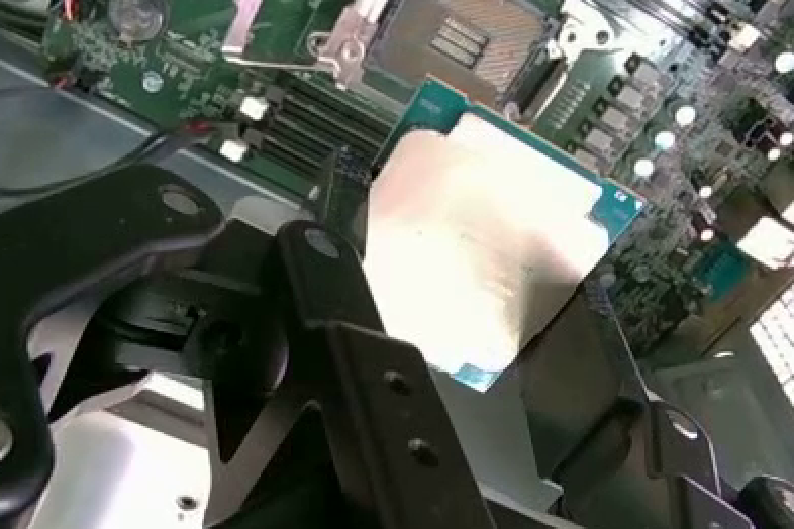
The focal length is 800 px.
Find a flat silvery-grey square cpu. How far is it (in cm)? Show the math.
Pixel: (481, 263)
Edge pixels: (372, 182), (565, 301)
Size in pixels = sqrt((565 - 372)^2 + (301 - 182)^2) = 227 px
Actual size: about 4.4 cm
Distance = focal length * actual size / size in pixels = 800 * 4.4 / 227 = 15.5 cm
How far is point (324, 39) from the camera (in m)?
0.310
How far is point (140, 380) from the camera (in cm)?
10.6
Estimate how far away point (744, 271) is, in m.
0.353
